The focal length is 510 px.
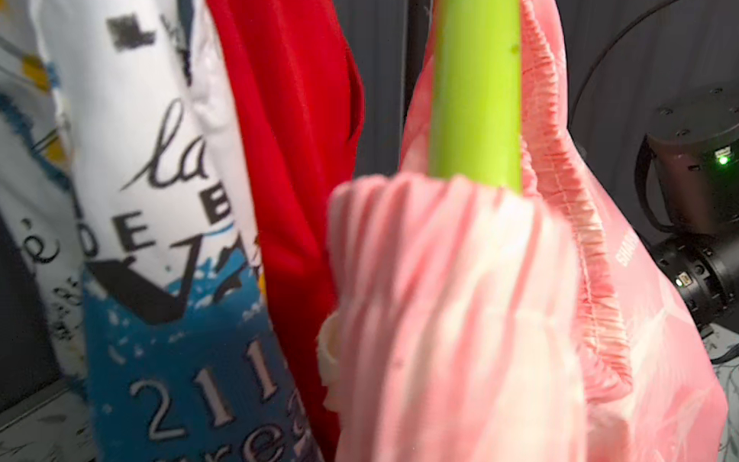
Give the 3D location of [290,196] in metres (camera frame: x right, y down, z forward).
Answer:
(-0.028, -0.012, 0.203)

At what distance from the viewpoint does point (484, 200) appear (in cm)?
5.3

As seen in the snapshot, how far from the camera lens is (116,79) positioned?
11.9 cm

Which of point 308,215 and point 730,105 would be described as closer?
point 308,215

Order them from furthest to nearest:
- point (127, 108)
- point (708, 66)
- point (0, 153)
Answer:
point (708, 66) > point (0, 153) > point (127, 108)

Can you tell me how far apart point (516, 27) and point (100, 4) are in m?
0.09

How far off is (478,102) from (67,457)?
63.9 cm

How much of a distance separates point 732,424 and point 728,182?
1.550ft

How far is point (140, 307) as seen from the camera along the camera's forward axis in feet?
0.45

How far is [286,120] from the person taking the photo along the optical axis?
19.1 centimetres

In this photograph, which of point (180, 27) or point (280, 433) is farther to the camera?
point (280, 433)

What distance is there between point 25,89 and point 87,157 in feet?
0.19

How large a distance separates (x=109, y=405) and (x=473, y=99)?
133mm

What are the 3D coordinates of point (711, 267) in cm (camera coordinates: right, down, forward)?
(20.0, 2.0, 27.2)

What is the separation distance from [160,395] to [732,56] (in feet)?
2.39

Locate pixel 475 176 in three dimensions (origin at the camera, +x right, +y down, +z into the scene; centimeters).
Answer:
(1.3, -0.6, 6.1)

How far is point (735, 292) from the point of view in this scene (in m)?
0.27

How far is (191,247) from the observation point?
0.14m

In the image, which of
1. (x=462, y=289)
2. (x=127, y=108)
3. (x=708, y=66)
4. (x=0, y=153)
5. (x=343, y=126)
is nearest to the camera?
(x=462, y=289)

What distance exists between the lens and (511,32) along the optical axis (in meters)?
0.07

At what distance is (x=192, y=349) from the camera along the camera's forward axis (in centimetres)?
14.3

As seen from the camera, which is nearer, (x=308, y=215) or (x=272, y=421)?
(x=272, y=421)

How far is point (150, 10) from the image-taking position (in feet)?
0.39
